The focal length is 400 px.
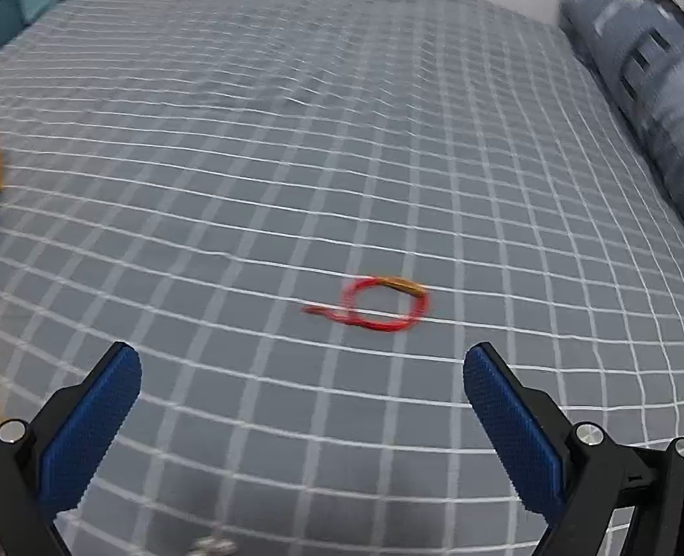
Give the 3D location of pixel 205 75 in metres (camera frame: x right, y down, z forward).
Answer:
(-0.219, -0.326, 0.566)

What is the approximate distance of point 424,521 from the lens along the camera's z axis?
0.752 feet

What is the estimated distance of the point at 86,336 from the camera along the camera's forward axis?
27.3 cm

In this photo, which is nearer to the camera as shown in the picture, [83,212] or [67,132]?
[83,212]

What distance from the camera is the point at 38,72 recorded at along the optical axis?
0.552 metres

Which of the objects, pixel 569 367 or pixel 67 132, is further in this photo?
pixel 67 132

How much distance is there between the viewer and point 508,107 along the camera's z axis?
60.9 centimetres

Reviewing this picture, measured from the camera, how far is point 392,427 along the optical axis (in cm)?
26.8

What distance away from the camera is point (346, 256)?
1.193 feet

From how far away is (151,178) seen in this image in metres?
0.400

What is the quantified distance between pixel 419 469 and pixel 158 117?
522 millimetres

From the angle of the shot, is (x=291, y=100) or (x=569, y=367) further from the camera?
(x=291, y=100)

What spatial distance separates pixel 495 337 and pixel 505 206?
189 millimetres

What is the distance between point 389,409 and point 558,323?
188 millimetres

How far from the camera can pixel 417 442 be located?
26.3 centimetres

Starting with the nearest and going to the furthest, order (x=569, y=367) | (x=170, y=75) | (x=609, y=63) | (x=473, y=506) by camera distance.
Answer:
(x=473, y=506) < (x=569, y=367) < (x=170, y=75) < (x=609, y=63)

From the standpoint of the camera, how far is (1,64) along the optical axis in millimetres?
560

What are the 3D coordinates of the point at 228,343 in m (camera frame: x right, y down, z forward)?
(-0.085, 0.051, 0.293)

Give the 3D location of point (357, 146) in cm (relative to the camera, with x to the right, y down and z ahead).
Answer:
(2.2, -16.3, 48.3)

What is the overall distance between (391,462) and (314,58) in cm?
64.0

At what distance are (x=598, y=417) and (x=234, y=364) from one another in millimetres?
305

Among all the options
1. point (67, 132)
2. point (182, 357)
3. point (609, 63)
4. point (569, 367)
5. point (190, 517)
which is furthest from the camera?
point (609, 63)

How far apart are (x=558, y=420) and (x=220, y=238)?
332mm
